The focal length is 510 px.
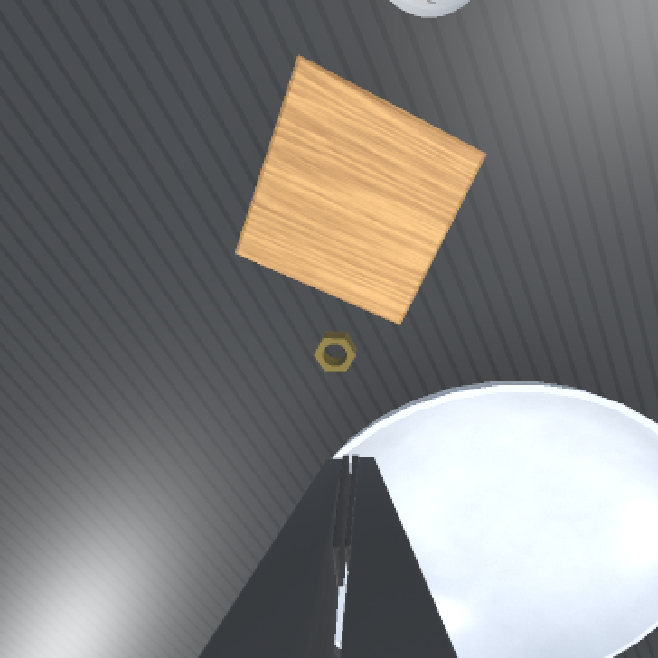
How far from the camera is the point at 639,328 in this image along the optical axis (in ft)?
0.705

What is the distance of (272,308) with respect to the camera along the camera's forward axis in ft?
0.752

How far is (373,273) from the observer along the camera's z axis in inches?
6.33

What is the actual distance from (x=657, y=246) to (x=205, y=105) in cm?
18.5

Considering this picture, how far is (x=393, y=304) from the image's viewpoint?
164mm

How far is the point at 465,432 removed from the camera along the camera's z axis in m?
0.238

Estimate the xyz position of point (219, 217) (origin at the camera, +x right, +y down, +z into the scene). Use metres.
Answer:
(-0.043, -0.043, 0.217)

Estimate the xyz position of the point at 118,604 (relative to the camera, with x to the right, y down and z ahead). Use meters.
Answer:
(-0.129, 0.171, 0.311)

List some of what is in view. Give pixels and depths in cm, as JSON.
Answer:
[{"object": "bowl", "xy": [539, 523], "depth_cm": 25.5}, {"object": "cube", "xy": [355, 194], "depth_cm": 15.3}, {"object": "nut", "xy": [335, 362], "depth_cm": 23.1}]

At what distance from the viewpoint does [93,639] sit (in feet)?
1.069

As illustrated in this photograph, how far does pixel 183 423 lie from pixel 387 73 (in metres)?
0.178

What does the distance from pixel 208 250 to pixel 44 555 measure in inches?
8.43

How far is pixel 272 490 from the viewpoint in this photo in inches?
10.52

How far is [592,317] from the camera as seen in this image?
21.5cm
